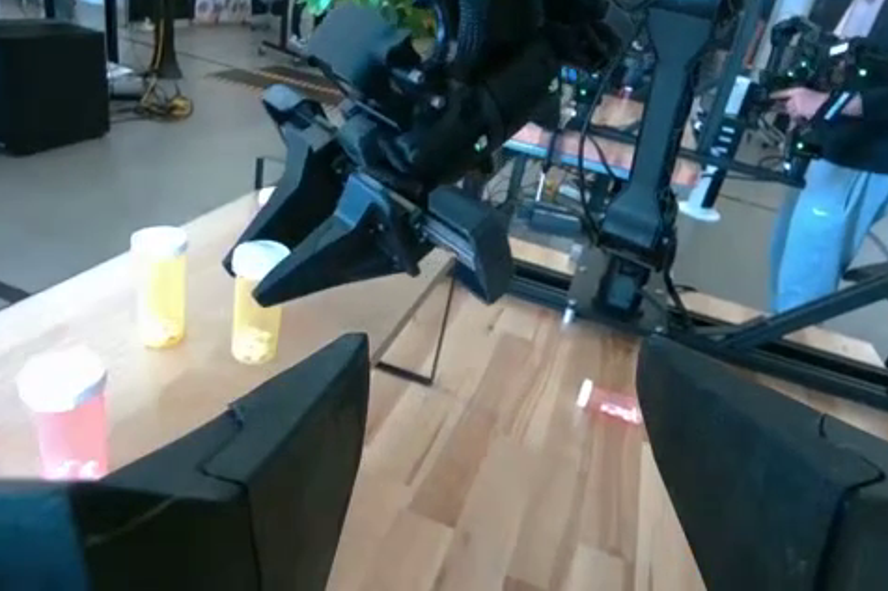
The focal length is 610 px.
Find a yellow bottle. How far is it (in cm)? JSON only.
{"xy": [256, 254], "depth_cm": 30.9}
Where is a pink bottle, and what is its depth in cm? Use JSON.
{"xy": [60, 377], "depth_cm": 21.4}
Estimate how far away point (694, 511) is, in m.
0.09
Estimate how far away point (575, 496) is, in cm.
48.9
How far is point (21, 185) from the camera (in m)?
2.65
